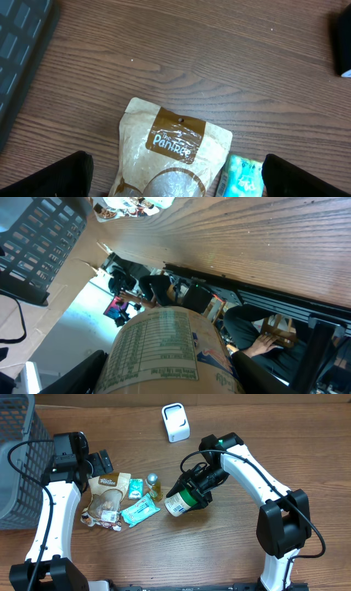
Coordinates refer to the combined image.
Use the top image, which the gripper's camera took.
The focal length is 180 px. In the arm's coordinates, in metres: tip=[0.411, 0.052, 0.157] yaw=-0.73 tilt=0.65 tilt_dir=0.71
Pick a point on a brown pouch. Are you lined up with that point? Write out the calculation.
Brown pouch: at (170, 153)
Going straight down, the gripper lands at: (164, 144)
Offset right in the image ≈ 0.009 m
Offset up in the image ≈ -0.012 m
Image right, in the arm's axes = (cos(yaw), sin(yaw)) = (cos(-0.73), sin(-0.73)) = (0.745, -0.667)
Image up, in the arm's axes = (-sin(yaw), cos(yaw)) = (0.667, 0.745)
Move = offset right × image right + offset up × image up = 0.009 × (0.745, -0.667) + (-0.012) × (0.667, 0.745) = (-0.001, -0.015) m
Target = tip + move = (0.411, 0.052) + (-0.001, -0.015) = (0.410, 0.037) m
Length of the move = √((-0.001)² + (-0.015)²) = 0.015 m
Lined up (within 0.02 m)? 0.015 < 0.02, so yes
